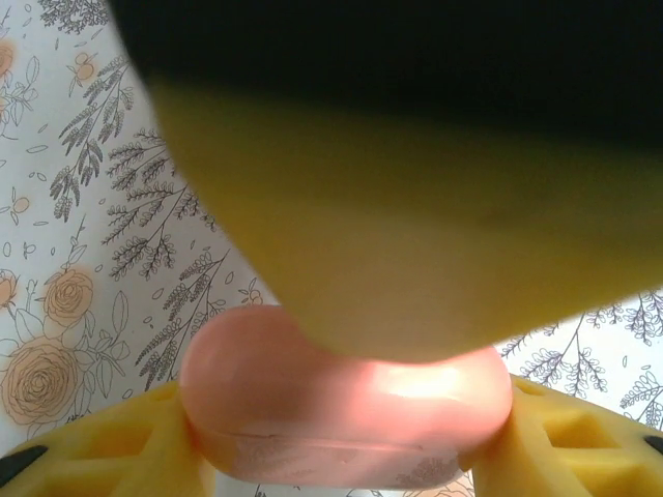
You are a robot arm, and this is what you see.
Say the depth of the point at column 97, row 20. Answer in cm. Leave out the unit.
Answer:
25.6
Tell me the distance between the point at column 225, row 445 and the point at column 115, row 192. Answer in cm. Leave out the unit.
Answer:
19.3
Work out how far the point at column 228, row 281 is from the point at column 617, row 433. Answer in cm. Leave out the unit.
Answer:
16.5
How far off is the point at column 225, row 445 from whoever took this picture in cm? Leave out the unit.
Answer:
6.6
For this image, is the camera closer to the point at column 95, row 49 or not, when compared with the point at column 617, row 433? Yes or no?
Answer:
no
